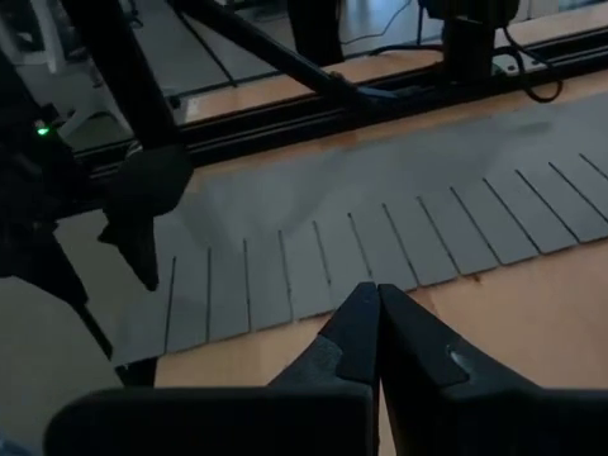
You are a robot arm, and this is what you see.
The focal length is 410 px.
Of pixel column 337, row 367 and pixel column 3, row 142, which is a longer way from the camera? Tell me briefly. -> Pixel column 3, row 142.
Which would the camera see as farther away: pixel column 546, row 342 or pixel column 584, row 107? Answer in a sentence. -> Pixel column 584, row 107 is further.
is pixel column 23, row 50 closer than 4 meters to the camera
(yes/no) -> yes
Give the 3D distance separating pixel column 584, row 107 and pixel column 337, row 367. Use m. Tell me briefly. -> Approximately 0.497 meters.
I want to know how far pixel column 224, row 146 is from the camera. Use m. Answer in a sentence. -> It's roughly 0.475 meters from the lens.
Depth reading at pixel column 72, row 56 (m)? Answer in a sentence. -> Pixel column 72, row 56 sits about 1.857 meters away.
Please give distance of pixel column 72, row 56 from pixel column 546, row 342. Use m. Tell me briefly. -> Around 2.139 meters.
